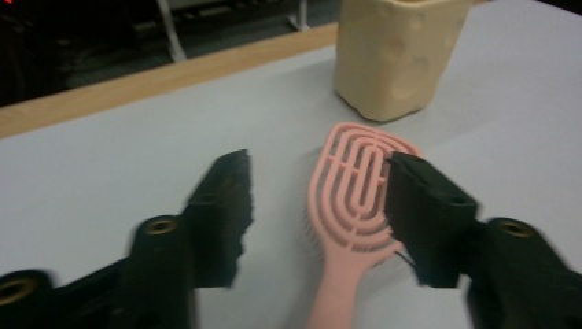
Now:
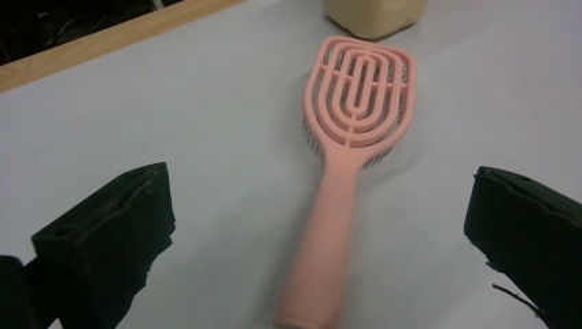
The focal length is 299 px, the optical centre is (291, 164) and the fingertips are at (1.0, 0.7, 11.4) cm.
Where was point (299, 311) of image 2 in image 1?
out of view
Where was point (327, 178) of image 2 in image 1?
[326, 283]
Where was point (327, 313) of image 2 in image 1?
out of view
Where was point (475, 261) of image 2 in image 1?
out of view
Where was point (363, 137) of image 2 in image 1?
[366, 241]
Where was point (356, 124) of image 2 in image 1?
[360, 224]
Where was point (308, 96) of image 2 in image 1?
[312, 188]
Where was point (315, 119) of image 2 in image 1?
[317, 215]
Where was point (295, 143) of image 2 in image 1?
[294, 231]
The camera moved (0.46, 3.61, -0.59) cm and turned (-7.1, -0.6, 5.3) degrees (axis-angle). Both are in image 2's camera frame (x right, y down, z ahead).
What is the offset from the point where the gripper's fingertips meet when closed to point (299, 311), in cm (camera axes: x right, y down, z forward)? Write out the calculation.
Match in image 1: out of view, so can't triangulate
Depth ≈ 12.7 cm
Right of the camera = (x - centre x) * depth / focal length = (299 - 291) * 12.7 / 299 = 0.3 cm
Down from the camera = (y - centre y) * depth / focal length = (311 - 164) * 12.7 / 299 = 6.2 cm
Offset = (right, down, depth) - fingertips = (0.3, 6.2, 12.7) - (1.0, 0.7, 11.4) = (-0.7, 5.5, 1.3) cm
Between the fingers? no
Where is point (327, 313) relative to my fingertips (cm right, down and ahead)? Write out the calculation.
Match in image 1: out of view, so can't triangulate
Depth ≈ 12.8 cm
Right of the camera = (x - centre x) * depth / focal length = (327 - 291) * 12.8 / 299 = 1.5 cm
Down from the camera = (y - centre y) * depth / focal length = (313 - 164) * 12.8 / 299 = 6.4 cm
Offset = (right, down, depth) - fingertips = (1.5, 6.4, 12.8) - (1.0, 0.7, 11.4) = (0.5, 5.7, 1.4) cm
Between the fingers? no
